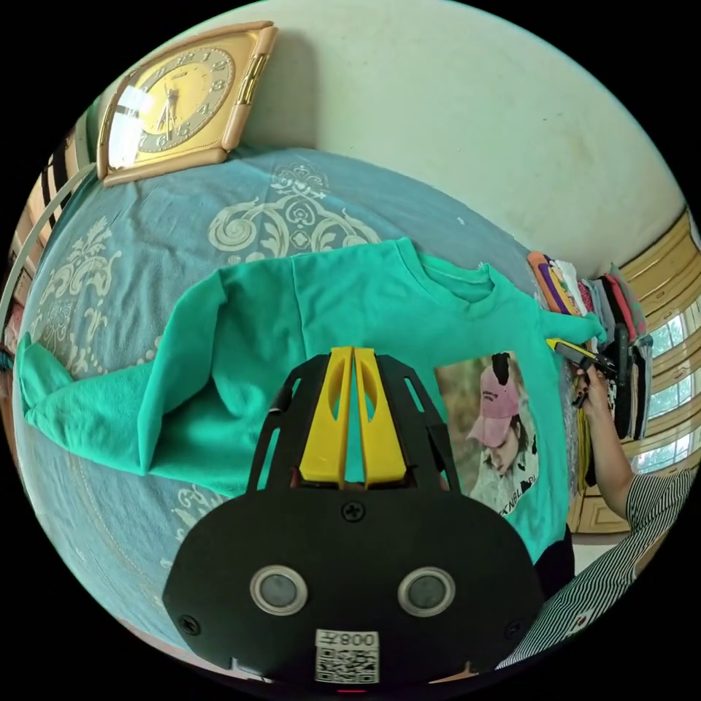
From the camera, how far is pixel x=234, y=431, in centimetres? It's roughly 16.0 cm from the lens.
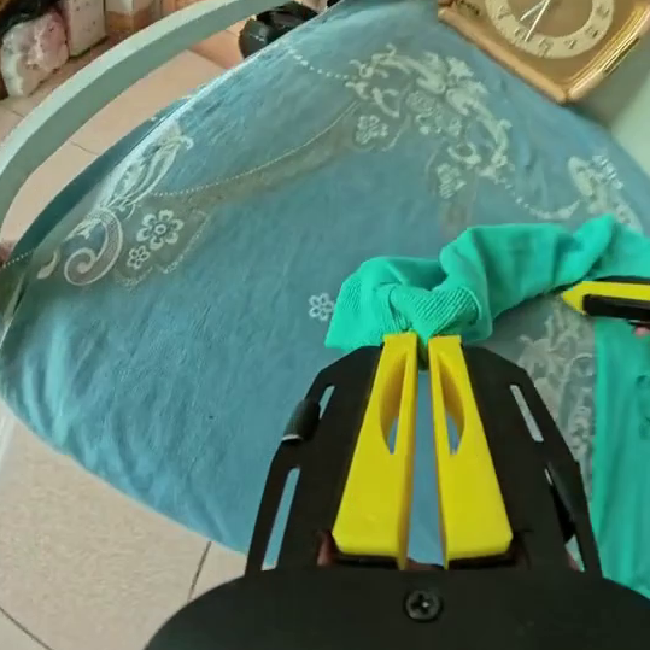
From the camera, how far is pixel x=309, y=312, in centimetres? It's roughly 33.5 cm from the lens.
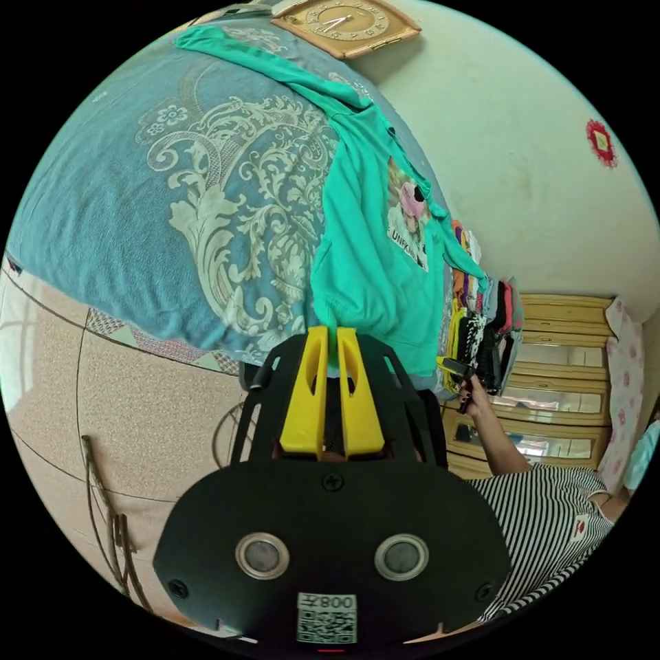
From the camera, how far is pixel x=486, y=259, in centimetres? It's roughly 130.0 cm from the lens.
